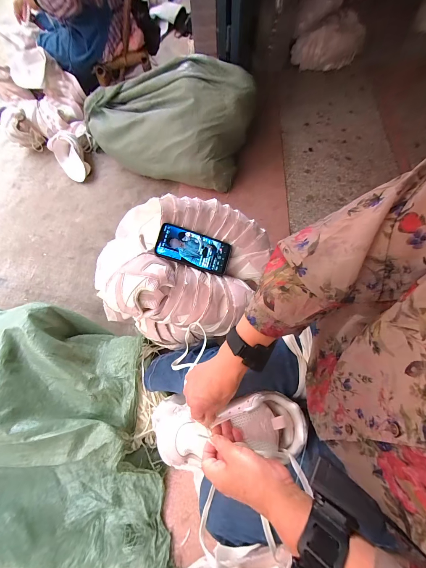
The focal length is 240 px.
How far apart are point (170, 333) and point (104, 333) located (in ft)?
1.036

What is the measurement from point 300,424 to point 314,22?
7.578 ft

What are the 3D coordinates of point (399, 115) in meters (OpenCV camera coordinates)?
(0.976, -0.882, 1.228)

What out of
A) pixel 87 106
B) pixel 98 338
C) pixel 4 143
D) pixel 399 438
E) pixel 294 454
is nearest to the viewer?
pixel 399 438

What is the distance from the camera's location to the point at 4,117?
1.227m

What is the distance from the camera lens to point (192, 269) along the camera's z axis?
1.720 ft

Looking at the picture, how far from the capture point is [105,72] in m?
1.248

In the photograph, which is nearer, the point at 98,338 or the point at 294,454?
the point at 294,454

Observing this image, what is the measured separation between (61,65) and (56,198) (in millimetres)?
632

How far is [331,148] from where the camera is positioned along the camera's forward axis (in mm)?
1222

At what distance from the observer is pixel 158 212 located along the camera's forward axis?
0.609 m

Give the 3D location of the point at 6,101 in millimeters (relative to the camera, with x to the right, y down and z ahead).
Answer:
(-1120, -988, 1273)

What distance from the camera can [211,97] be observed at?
0.898m

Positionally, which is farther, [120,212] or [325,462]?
[120,212]

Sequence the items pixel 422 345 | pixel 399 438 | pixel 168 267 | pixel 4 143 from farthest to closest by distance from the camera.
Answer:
pixel 4 143, pixel 168 267, pixel 399 438, pixel 422 345

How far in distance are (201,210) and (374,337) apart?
427 mm

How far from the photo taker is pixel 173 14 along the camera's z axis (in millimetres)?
1838

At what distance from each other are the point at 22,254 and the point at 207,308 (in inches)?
44.11

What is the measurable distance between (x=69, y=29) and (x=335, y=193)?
56.78 inches

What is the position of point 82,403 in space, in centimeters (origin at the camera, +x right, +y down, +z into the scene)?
(-38.3, 35.2, 69.3)

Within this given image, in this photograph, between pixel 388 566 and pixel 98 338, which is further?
pixel 98 338

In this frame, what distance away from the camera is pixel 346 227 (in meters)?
0.244

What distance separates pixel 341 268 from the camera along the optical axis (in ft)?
0.779
